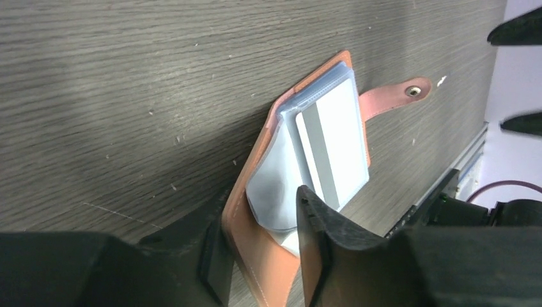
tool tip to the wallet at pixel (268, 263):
1.5 in
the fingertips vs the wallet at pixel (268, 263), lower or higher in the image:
higher
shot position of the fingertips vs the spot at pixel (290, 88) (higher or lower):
lower
